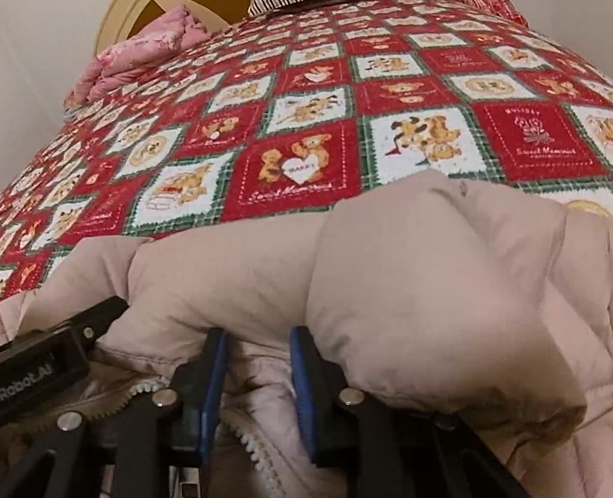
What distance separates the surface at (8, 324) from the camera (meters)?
Around 0.141 m.
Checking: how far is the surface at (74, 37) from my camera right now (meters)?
Around 1.111 m.
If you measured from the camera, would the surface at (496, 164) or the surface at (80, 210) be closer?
The surface at (496, 164).
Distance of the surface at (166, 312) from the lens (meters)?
Around 0.118 m.
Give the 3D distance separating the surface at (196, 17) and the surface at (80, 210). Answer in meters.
Around 1.340 m.
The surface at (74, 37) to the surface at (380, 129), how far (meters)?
Around 1.918 m.
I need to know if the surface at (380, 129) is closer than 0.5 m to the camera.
Yes.
